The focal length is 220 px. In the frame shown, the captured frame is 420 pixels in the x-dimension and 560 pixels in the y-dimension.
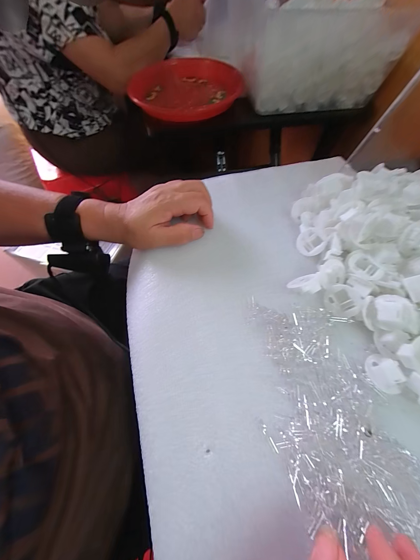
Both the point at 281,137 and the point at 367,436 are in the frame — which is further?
the point at 281,137

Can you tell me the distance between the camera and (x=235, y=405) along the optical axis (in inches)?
7.37

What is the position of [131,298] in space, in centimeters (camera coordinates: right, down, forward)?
(-8.6, 2.0, 24.4)

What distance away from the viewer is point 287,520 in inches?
5.90

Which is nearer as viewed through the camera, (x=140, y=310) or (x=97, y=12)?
(x=140, y=310)

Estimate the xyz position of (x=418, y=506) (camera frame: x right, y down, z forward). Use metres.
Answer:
(0.145, 0.157, 0.154)

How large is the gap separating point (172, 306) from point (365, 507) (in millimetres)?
209

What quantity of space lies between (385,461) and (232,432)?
11.5 cm

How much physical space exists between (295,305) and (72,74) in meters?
0.762

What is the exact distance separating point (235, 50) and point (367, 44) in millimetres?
302

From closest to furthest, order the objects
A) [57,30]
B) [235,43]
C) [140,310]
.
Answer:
[140,310]
[57,30]
[235,43]

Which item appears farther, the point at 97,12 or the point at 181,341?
the point at 97,12

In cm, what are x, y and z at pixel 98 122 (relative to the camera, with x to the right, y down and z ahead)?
(-33.5, -47.3, 66.7)

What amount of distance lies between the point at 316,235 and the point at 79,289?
0.380m

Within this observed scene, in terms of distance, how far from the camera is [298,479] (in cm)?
16.0

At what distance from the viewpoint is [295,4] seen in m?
0.417

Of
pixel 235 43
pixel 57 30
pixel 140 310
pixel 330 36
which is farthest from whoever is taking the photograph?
pixel 235 43

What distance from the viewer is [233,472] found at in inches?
6.48

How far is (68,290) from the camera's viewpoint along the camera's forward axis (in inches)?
14.97

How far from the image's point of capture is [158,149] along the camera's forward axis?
0.632 m

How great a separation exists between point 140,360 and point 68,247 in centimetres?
18.0

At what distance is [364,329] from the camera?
22.2cm

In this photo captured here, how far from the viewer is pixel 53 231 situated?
0.857 feet
